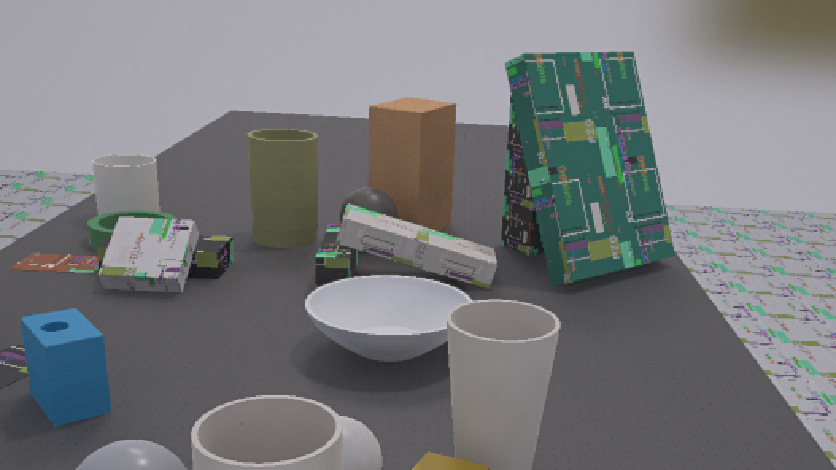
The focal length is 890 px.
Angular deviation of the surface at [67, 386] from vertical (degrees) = 0
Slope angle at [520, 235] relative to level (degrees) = 90
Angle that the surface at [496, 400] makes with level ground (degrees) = 84
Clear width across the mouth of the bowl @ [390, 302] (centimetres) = 14
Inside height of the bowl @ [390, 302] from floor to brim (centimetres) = 4
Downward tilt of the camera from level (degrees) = 16
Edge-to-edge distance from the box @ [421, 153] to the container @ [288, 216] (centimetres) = 6
